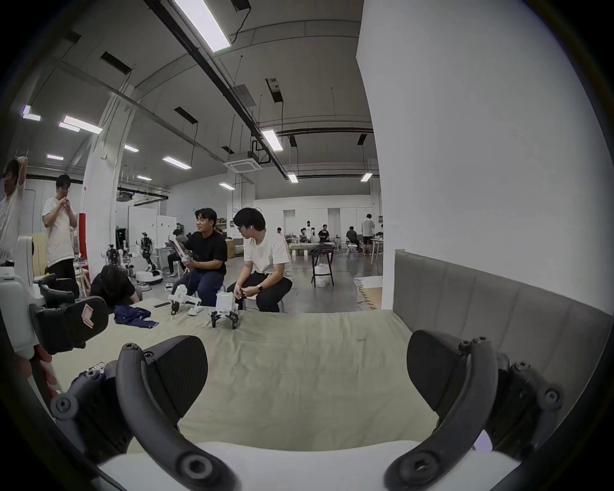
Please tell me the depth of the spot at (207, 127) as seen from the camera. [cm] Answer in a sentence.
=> The z-distance from the camera to the spot at (207, 127) is 531.9cm.
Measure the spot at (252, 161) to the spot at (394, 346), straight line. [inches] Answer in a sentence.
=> The estimated distance from the spot at (394, 346) to the spot at (252, 161) is 234.1in.
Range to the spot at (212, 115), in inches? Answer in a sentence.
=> The spot at (212, 115) lies at roughly 186.3in from the camera.
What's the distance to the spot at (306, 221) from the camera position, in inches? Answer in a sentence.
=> The spot at (306, 221) appears at a camera distance of 339.2in.
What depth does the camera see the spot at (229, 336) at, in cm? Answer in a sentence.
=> The spot at (229, 336) is at a depth of 78.3cm.
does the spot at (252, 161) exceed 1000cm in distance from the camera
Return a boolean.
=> False
